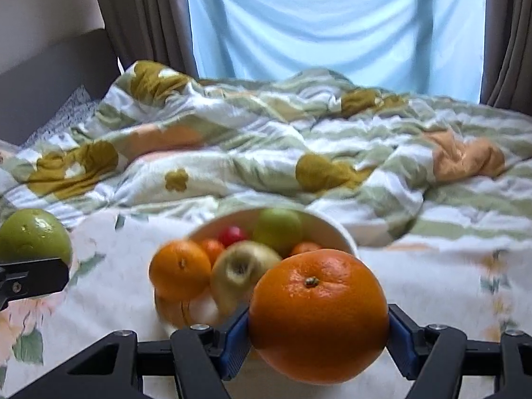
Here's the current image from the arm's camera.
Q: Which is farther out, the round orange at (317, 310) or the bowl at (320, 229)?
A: The bowl
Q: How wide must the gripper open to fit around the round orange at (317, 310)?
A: About 5 centimeters
